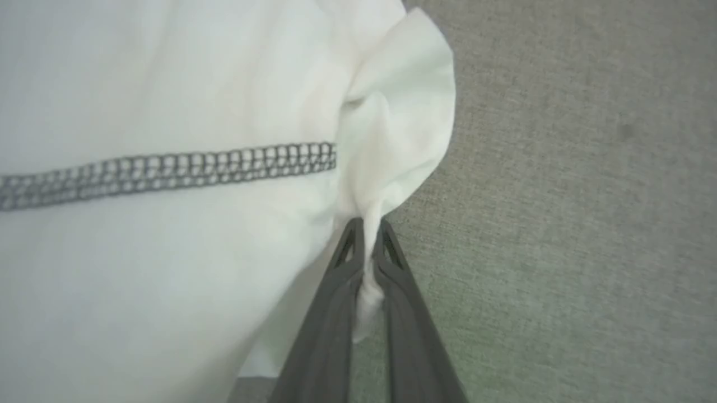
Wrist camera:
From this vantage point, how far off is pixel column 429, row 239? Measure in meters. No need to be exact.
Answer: around 0.09 m
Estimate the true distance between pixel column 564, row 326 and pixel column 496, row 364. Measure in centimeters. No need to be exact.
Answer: around 3 cm
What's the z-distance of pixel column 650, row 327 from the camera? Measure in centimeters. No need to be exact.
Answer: around 9 cm
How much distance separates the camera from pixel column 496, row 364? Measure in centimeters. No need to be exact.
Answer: around 9 cm
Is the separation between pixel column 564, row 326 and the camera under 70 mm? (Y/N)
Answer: N
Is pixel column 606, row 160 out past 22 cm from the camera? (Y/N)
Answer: N
